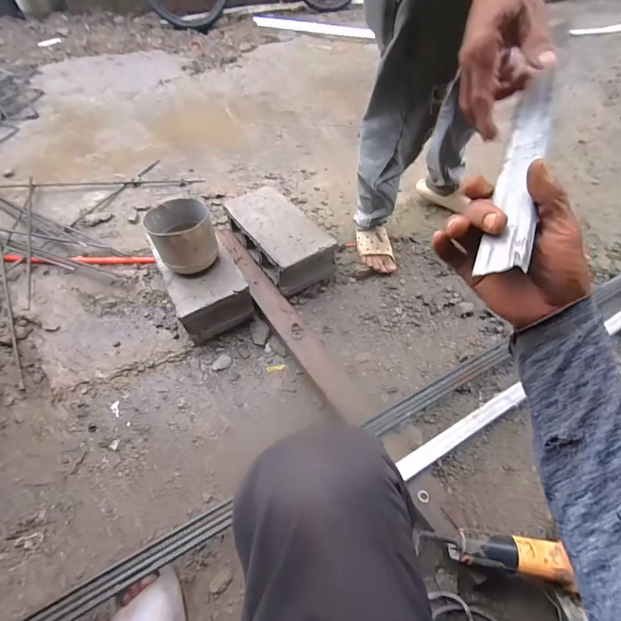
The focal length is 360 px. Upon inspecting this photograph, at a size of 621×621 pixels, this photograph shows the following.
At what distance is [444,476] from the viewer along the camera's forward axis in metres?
0.78

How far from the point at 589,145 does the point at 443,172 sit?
0.81 m

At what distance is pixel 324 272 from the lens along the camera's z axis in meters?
1.08

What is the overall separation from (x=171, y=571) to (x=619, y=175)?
186.4 cm

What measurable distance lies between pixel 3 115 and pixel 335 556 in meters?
2.37

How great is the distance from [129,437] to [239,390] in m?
0.28

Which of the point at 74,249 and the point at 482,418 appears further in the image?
the point at 74,249

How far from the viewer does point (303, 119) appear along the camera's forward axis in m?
1.72

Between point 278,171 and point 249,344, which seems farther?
point 278,171

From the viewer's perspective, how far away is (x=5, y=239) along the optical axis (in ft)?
4.00

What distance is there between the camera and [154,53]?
7.041 feet

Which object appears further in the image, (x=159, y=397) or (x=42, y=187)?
(x=42, y=187)

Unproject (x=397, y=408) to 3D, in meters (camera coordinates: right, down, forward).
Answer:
(0.188, 0.213, 0.780)

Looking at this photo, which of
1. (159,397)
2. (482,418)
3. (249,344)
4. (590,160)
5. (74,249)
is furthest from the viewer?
(590,160)

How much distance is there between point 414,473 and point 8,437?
3.124 ft

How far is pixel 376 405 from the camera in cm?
88.3

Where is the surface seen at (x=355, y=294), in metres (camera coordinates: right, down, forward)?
(0.139, -0.050, 1.108)

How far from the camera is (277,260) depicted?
1.00 metres

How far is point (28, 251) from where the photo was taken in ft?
3.91

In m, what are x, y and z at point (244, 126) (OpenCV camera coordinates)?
(-0.311, -0.875, 1.708)

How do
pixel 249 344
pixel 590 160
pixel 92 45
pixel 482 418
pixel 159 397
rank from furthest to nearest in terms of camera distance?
1. pixel 92 45
2. pixel 590 160
3. pixel 249 344
4. pixel 159 397
5. pixel 482 418

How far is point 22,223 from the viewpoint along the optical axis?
4.205 ft

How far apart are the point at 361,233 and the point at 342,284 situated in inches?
7.05
